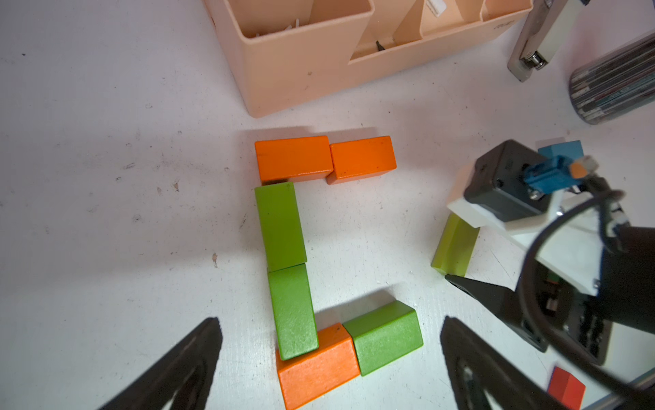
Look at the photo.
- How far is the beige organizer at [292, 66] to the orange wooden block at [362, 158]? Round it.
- 8 centimeters.
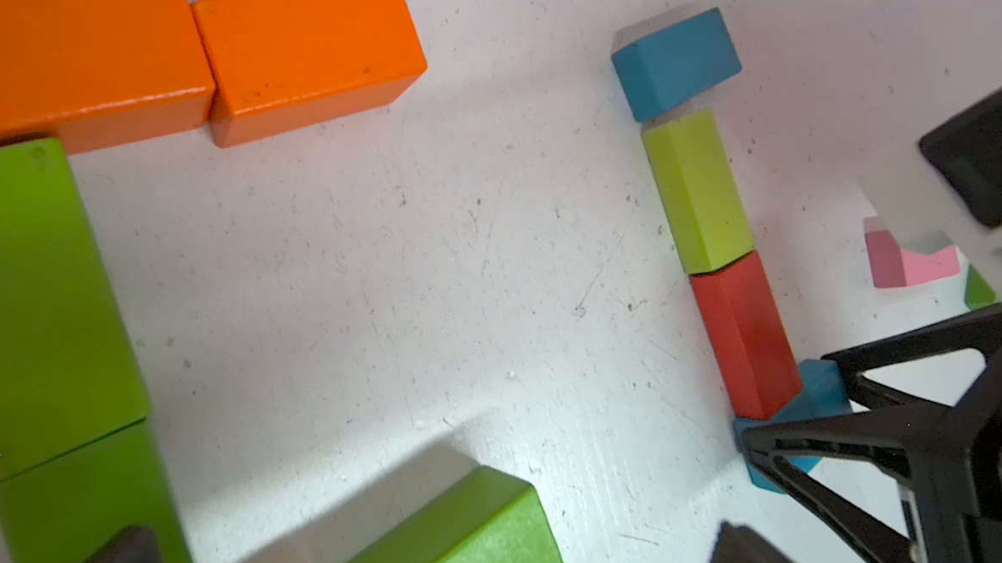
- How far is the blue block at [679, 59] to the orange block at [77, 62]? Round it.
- 21 centimeters.
